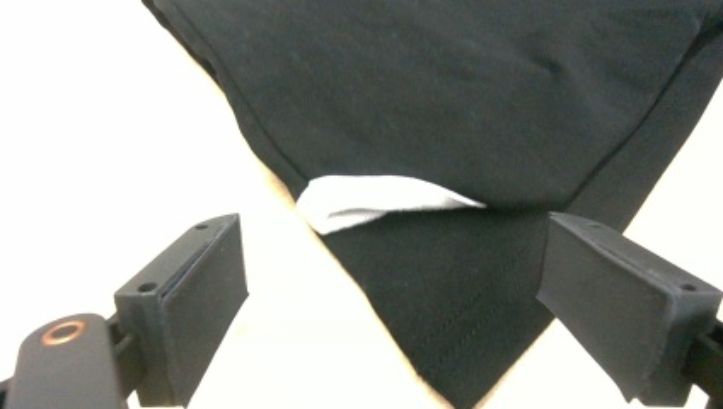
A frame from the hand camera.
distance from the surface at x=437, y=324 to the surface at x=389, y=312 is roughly 0.02 metres
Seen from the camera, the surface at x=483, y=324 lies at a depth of 0.15 metres.
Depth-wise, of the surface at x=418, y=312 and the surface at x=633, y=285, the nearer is the surface at x=633, y=285.
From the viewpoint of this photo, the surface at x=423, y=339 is 0.14 metres away.
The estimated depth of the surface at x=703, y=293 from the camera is 0.06 metres.
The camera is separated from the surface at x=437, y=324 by 0.15 metres.
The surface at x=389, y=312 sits 0.15 metres from the camera.
